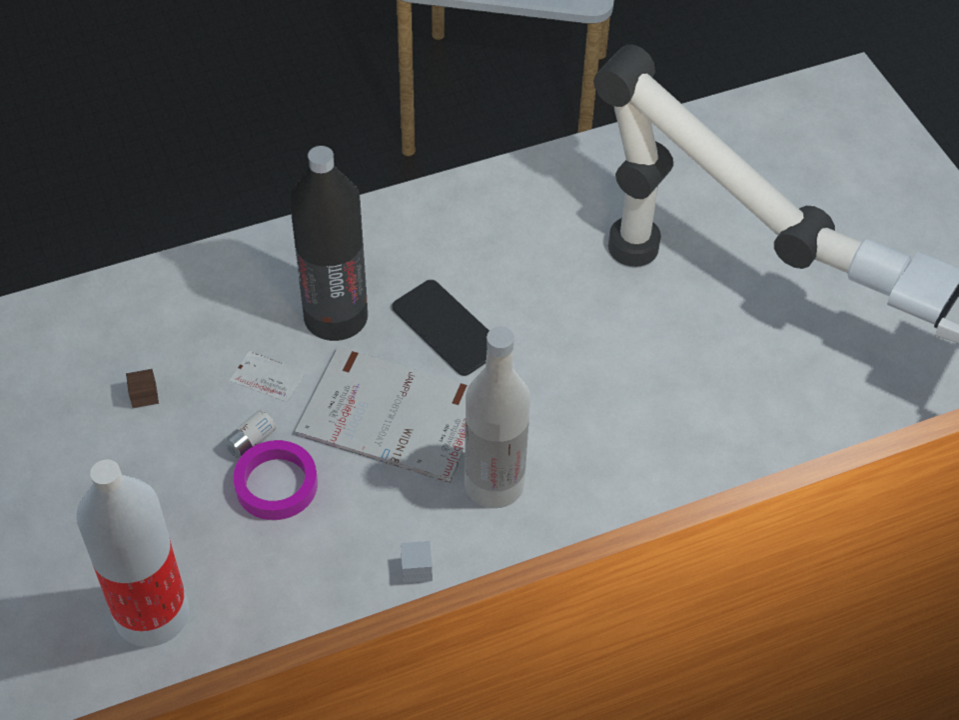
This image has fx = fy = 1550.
In this image, pixel (576, 212) is behind the bottle located at (329, 249) by roughly 0.30 m.
In this image, pixel (279, 189) is behind the battery located at (250, 433) by roughly 1.36 m.
In this image, pixel (262, 109) is behind pixel (6, 334) by roughly 1.38 m.
Out of pixel (487, 442) and pixel (300, 172), closest to the camera is pixel (487, 442).
Seen from the camera, pixel (256, 271) lies at a depth of 2.16 m.
